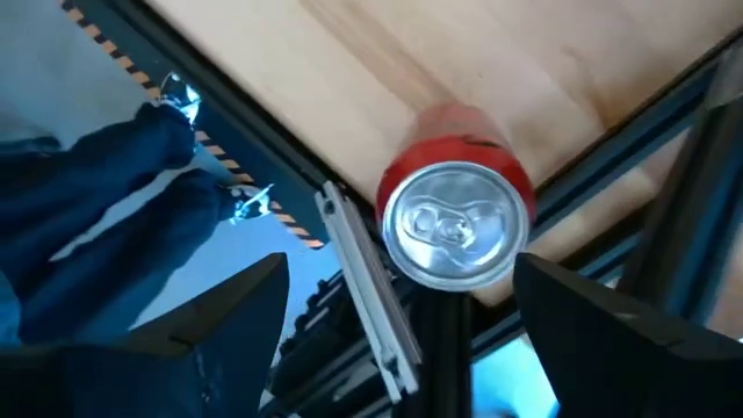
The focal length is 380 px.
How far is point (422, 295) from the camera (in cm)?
24.4
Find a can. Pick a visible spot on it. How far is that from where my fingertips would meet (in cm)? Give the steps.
Where the fingertips would meet: at (406, 274), depth ≈ 10.9 cm
Can: at (455, 192), depth ≈ 14.1 cm
Ahead = object depth - fingertip depth = 14.1 - 10.9 = 3.2 cm
Right of the fingertips ≈ 2.1 cm
Down from the fingertips ≈ -2.5 cm
Straight-line distance = sqrt(ahead^2 + right^2 + down^2) = sqrt(3.2^2 + 2.1^2 + (-2.5)^2) = 4.6 cm
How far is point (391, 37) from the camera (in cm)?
23.6
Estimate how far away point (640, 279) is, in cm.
13.1
